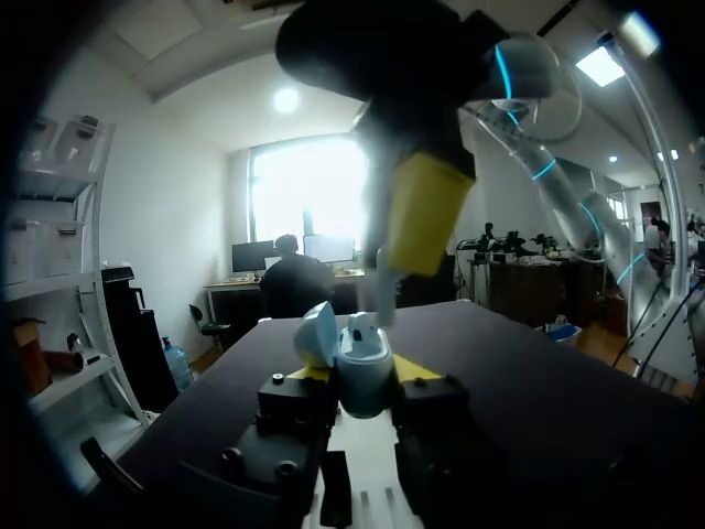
The depth of the white earbud @ <359, 324> is 105 mm.
The range from the camera to point <402, 385> is 79 mm.
Relative to the camera, point <296, 271> sits at a depth of 1704 mm.
The image puts the light blue earbud case @ <360, 368> at a depth of 90 mm.
